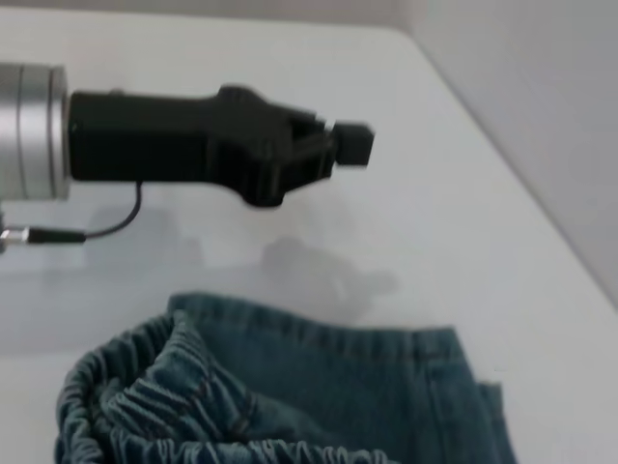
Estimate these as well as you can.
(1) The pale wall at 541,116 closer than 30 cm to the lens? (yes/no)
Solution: No
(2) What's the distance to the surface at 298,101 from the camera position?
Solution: Somewhere near 51.3 cm.
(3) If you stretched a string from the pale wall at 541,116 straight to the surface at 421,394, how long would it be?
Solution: Best guess: 27.2 cm.
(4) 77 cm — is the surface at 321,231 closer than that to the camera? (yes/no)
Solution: Yes
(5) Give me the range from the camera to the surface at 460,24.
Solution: Roughly 58.0 cm from the viewpoint.
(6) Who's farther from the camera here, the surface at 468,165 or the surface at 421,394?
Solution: The surface at 468,165 sits farther back.
